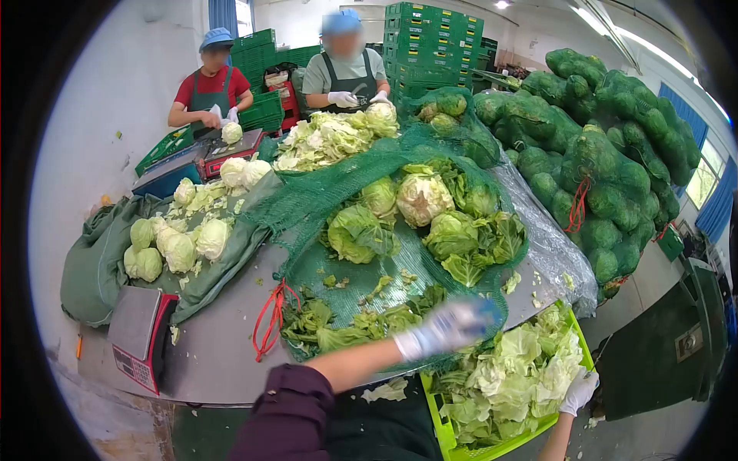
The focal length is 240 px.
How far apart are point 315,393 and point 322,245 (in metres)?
0.474

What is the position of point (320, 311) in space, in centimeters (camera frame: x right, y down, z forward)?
(-16.7, 16.6, 53.3)

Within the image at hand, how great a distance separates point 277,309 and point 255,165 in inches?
22.40

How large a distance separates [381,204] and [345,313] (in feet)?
1.097

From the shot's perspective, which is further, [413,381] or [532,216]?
[532,216]

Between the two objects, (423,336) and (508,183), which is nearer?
(423,336)

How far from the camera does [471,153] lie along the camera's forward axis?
0.960 metres

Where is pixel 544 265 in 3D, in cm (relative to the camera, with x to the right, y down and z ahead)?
(51.7, 7.7, 66.9)

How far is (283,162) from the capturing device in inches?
36.11

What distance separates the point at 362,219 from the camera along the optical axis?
57.8 cm

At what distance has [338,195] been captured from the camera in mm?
629

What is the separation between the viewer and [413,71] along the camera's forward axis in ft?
6.737

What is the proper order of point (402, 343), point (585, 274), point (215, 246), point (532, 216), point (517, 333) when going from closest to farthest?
point (402, 343) → point (517, 333) → point (215, 246) → point (585, 274) → point (532, 216)

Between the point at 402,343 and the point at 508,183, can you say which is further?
the point at 508,183

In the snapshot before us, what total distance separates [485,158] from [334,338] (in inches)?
35.87

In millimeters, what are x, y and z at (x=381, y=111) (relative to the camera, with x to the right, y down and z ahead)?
(-40, -602, 965)

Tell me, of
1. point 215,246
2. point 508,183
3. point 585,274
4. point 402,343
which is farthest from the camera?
point 508,183

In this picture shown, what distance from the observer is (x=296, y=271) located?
631 mm

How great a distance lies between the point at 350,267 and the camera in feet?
2.046

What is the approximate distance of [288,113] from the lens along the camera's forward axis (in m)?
2.507

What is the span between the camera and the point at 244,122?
1654mm

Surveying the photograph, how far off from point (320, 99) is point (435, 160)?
0.757 meters

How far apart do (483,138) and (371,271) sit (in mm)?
751
